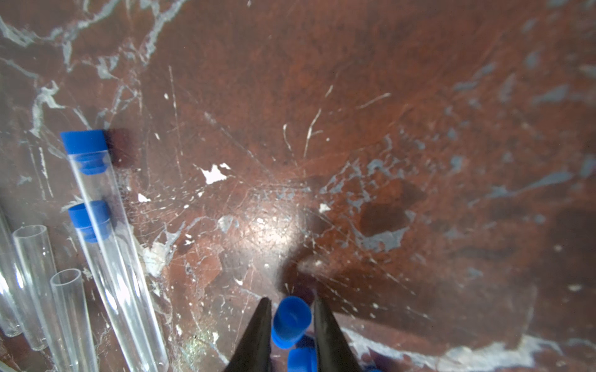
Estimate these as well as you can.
- What is the current distance between the fingertips and the blue stopper?
- 0.6 centimetres
